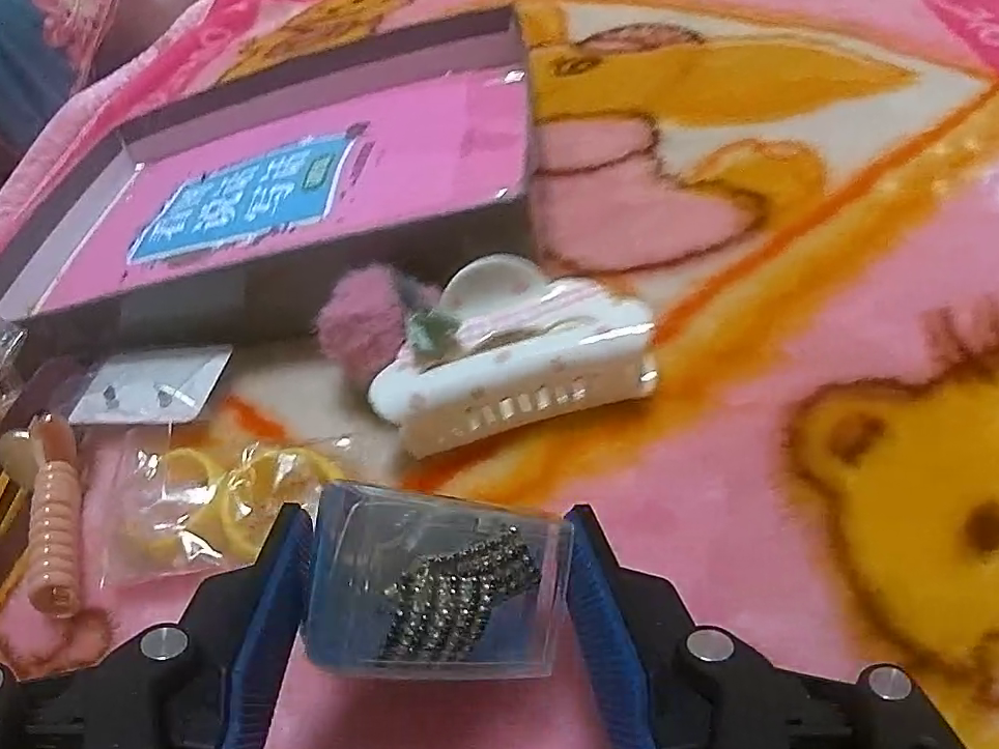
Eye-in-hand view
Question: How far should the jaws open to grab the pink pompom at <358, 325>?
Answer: Approximately 29 millimeters.

